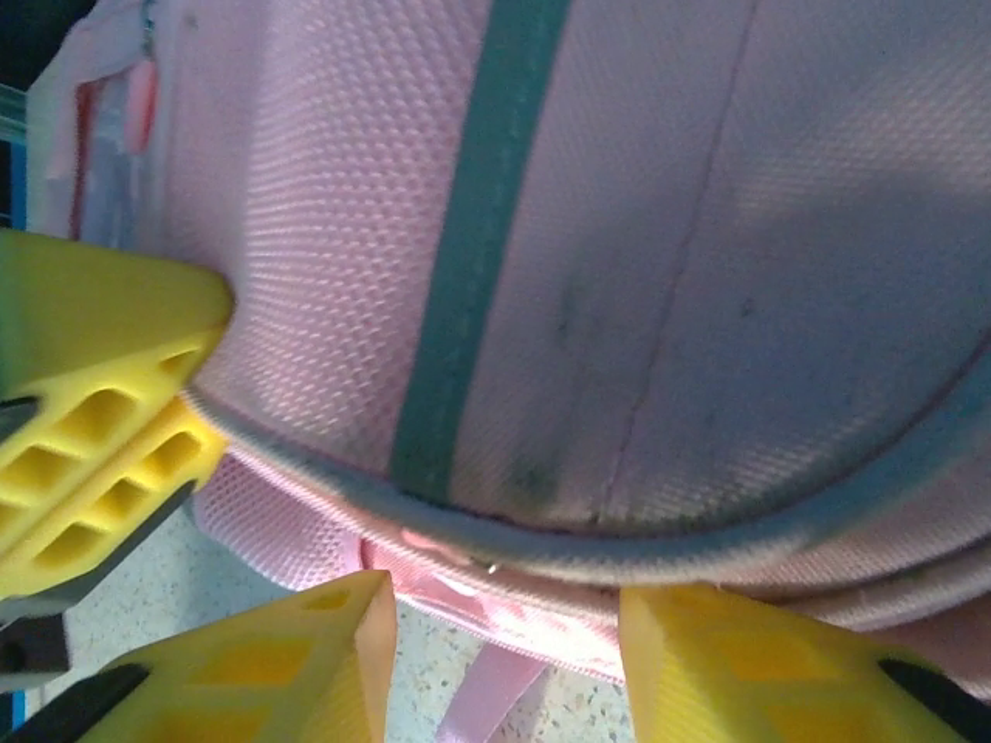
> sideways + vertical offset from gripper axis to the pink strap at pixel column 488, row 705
It's 0.2 in left and 4.8 in down.
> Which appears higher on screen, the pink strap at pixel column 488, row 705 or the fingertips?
In the picture, the fingertips appear higher than the pink strap at pixel column 488, row 705.
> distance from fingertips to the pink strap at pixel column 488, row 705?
Around 5.5 in, I'd say.
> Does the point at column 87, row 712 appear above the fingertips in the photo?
No.
